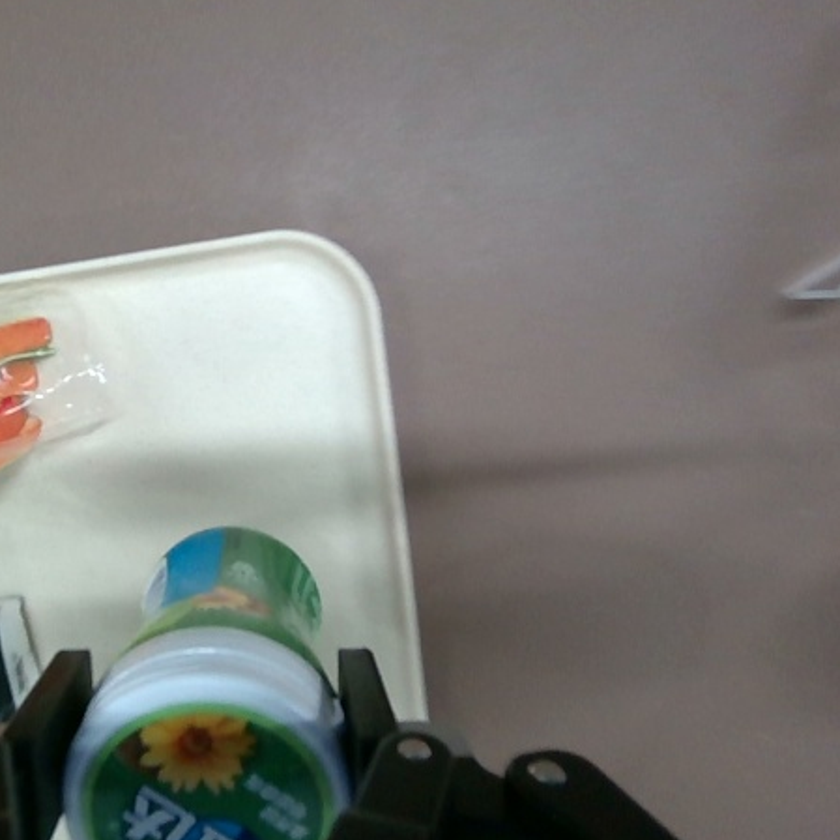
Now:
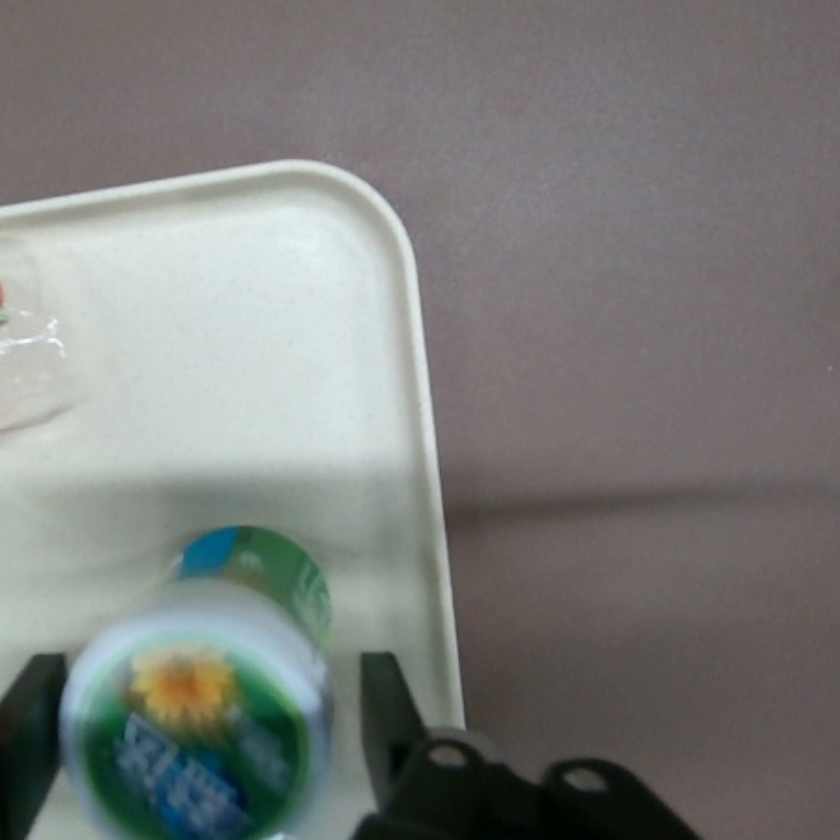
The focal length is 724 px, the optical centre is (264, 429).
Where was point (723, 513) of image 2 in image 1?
[618, 498]
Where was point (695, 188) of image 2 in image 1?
[595, 247]
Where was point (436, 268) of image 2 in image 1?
[396, 310]
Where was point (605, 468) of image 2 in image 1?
[528, 465]
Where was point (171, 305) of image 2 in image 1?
[187, 341]
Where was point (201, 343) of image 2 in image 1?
[211, 370]
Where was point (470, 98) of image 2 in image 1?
[421, 176]
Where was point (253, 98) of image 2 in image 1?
[250, 175]
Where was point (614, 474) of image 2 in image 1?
[535, 469]
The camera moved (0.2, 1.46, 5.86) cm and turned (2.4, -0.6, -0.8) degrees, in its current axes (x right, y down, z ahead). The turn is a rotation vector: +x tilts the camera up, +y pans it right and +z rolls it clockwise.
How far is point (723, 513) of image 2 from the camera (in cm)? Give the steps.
Same point in image 1: (618, 498)
Lens distortion: small
With the camera's turn undone = (618, 498) rotated by (-2.4, 0.6, 0.8) degrees = (628, 534)
Parallax in x = 628 − 723 = -95 px
Pixels from centre = 628 − 264 = 364 px
Depth = (focal length × move right − pixels from centre × move ahead) ÷ parallax = (724 × 0.2 − 364 × 5.86) ÷ (-95) = (144.8 − 2133.04) ÷ (-95) = -1988.24 ÷ (-95) = 20.9 cm
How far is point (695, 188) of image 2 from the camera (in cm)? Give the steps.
Same point in image 1: (595, 247)
Lens distortion: small
With the camera's turn undone = (595, 247) rotated by (-2.4, 0.6, 0.8) degrees = (603, 283)
Parallax in y = 283 − 188 = 95 px
Pixels from centre = 283 − 429 = -146 px
Depth = (focal length × move down − pixels from centre × move ahead) ÷ parallax = (724 × 1.46 − (-146) × 5.86) ÷ 95 = (1057.04 − (-855.56)) ÷ 95 = 1912.6 ÷ 95 = 20.1 cm
